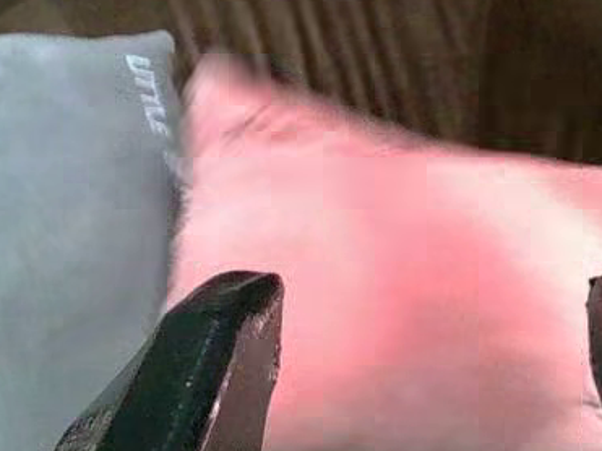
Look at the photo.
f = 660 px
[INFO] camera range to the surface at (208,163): 49.5 cm
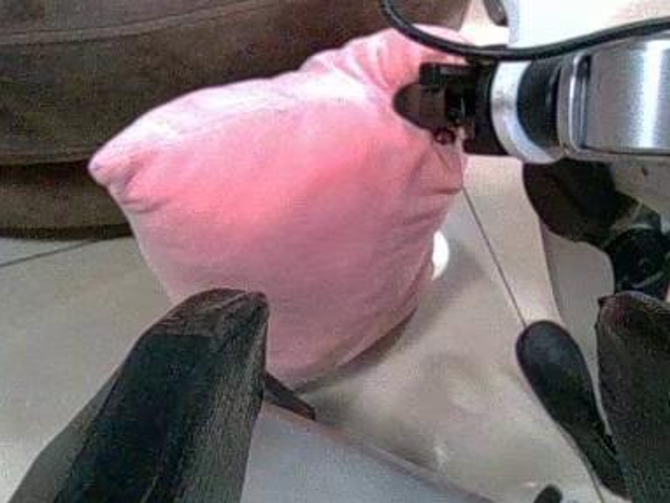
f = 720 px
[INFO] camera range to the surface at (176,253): 43.7 cm
